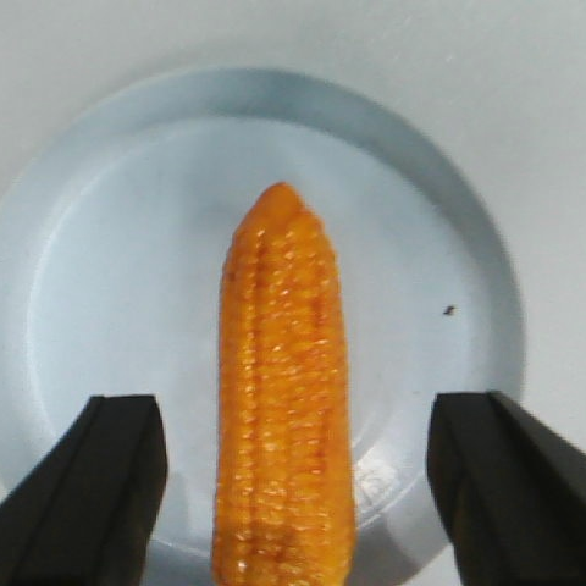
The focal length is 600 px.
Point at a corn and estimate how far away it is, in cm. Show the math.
Pixel: (283, 497)
Edge pixels: (220, 384), (346, 384)
Size in the image = 346 - 220 = 126 px
Actual size ≈ 3.8 cm
Distance = focal length × actual size / size in the image = 600 × 3.8 / 126 = 18.1 cm
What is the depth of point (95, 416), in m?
0.103
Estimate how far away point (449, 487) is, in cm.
10.0
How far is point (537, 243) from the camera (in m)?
0.204
